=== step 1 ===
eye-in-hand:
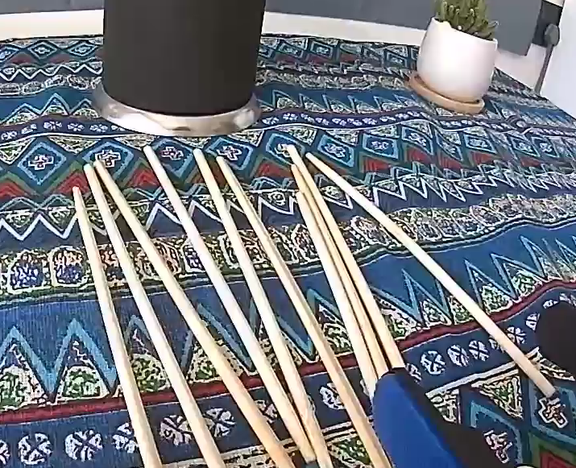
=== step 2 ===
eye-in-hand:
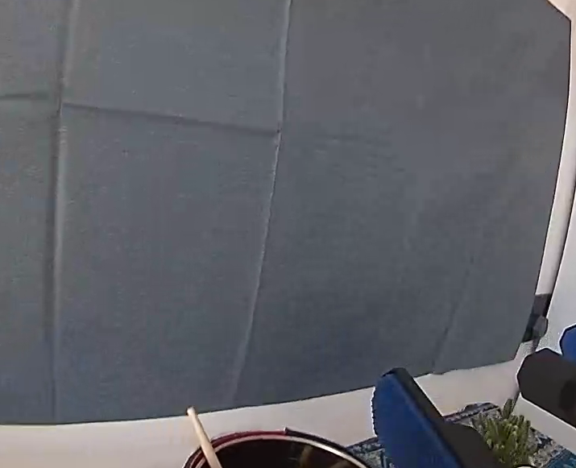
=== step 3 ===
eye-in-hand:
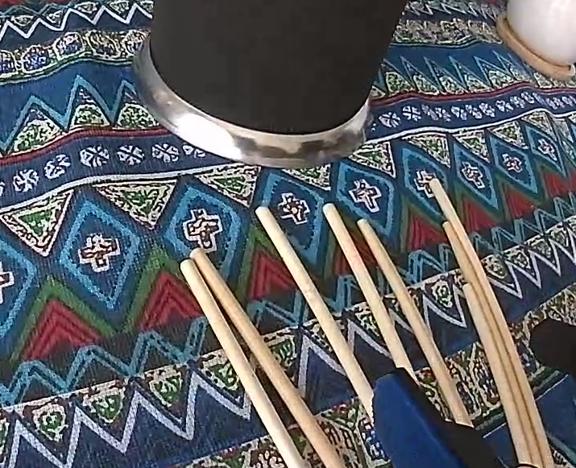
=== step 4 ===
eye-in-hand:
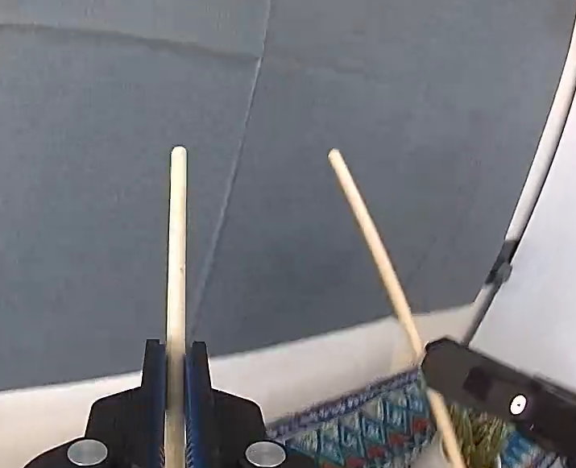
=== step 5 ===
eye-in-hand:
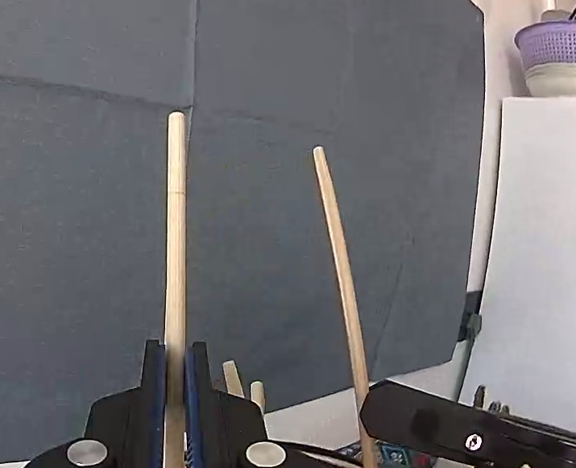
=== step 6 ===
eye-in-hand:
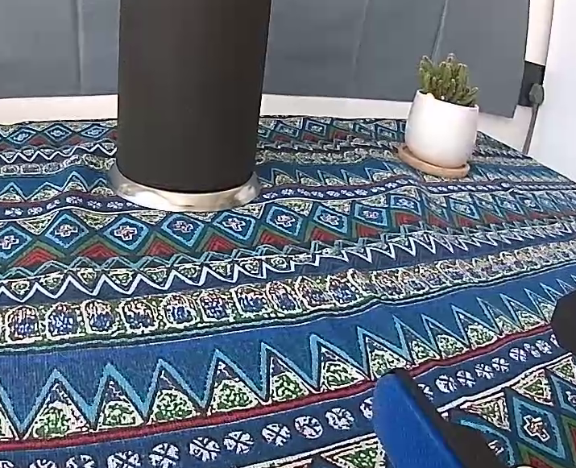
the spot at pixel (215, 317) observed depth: 0.235 m
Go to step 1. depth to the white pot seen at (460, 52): 0.433 m
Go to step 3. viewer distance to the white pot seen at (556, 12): 0.324 m
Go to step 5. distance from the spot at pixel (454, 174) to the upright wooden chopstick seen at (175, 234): 0.682 m
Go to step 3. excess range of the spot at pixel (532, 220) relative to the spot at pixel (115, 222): 0.071 m
